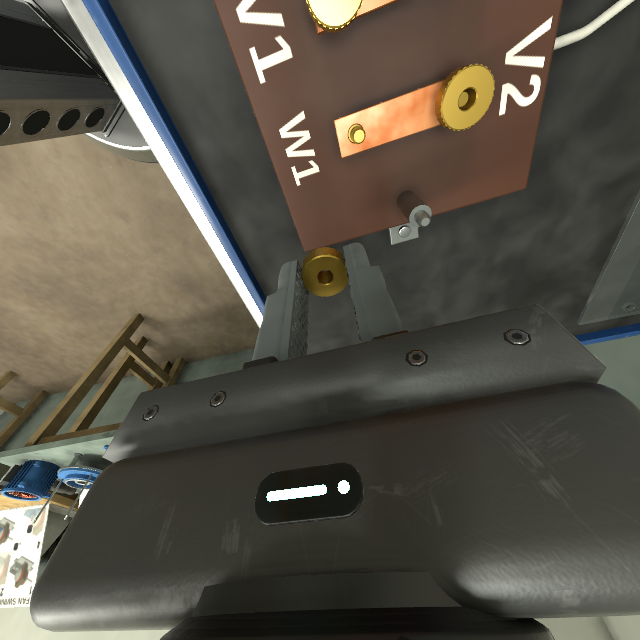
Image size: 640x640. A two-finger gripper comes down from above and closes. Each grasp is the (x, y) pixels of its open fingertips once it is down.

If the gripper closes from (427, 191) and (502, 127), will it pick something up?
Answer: No

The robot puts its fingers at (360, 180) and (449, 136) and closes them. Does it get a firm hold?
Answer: No

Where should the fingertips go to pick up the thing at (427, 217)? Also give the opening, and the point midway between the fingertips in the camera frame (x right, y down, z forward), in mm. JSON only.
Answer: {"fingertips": [[384, 185], [434, 222]], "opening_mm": 47, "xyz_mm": [63, -80, 181]}

